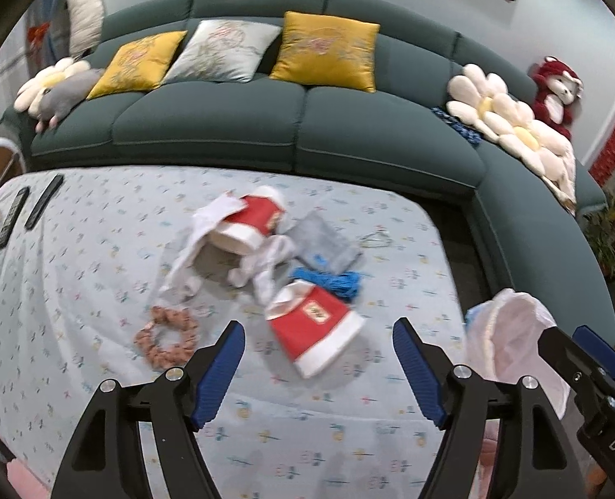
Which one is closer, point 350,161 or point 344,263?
point 344,263

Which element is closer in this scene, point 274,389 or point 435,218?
point 274,389

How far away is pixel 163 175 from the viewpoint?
0.396 m

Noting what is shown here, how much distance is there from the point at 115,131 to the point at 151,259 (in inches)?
30.20

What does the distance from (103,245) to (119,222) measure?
48mm

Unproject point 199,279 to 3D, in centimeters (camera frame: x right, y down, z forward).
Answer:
(-13.1, 3.6, 28.7)

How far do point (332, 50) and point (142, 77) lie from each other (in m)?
0.834

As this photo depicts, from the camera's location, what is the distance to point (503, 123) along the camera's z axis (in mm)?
889

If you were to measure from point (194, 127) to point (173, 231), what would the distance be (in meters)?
0.537

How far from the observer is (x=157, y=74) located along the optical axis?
783mm

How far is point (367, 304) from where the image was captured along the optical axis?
0.994 ft

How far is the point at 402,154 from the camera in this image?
739 mm

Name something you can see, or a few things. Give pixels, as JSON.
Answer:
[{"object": "tablecloth", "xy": [89, 300]}]

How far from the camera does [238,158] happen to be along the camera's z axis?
2.523 ft

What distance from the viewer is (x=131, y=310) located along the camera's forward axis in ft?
0.821

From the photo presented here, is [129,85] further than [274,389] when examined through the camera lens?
Yes

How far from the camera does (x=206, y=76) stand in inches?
30.88

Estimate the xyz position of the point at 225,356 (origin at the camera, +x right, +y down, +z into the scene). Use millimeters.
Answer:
(-34, 43, 93)
